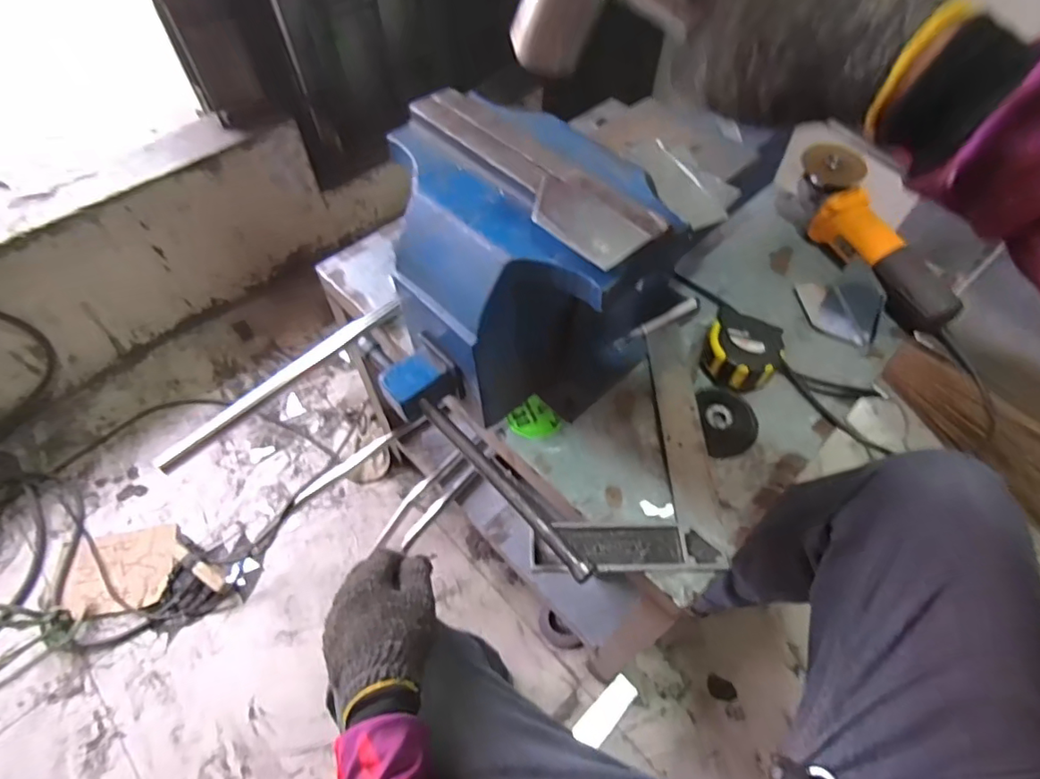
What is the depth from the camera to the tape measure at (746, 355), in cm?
63.8
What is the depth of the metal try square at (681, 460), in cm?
59.2
